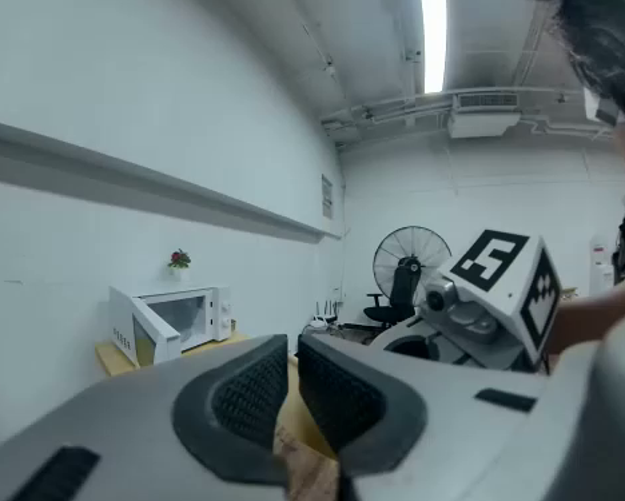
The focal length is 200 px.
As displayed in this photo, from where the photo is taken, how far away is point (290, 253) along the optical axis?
2.050 m

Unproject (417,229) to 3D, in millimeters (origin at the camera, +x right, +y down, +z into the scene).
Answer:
(1056, -200, 1928)

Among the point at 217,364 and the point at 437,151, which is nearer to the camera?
the point at 217,364

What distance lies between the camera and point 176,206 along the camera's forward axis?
93.1 centimetres

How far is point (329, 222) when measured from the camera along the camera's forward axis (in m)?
2.715

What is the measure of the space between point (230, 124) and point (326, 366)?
1.412m

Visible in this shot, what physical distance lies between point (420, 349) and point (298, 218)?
1.796 meters

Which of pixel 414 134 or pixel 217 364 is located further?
pixel 414 134

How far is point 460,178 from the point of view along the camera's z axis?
2688 mm

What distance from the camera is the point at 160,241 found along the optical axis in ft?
2.808

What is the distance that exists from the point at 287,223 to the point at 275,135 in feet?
2.793

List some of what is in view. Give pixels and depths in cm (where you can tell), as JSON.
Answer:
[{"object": "tan container", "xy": [299, 433]}, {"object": "microwave", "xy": [168, 322]}, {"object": "floor fan", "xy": [410, 259], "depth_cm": 203.8}]

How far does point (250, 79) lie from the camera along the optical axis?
1.234 metres

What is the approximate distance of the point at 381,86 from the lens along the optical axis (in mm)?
2053

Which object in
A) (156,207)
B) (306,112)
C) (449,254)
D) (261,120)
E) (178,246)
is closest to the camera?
(156,207)

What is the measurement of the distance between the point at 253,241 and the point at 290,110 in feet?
4.834

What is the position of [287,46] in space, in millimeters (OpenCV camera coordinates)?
(-193, -2067, 1446)

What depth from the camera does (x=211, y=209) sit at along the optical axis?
3.789 ft
